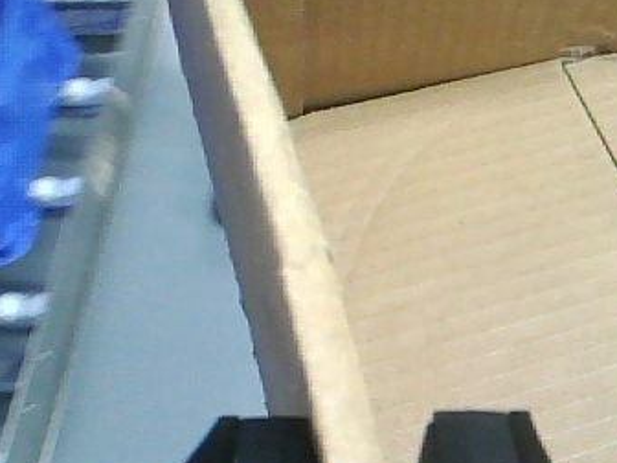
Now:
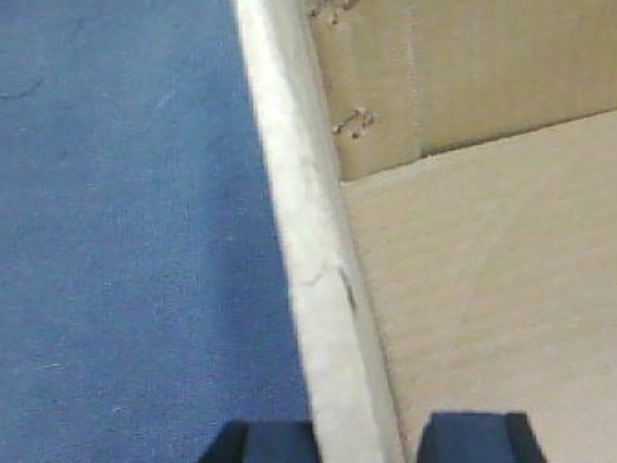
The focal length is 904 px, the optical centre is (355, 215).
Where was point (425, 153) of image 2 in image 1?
[308, 109]
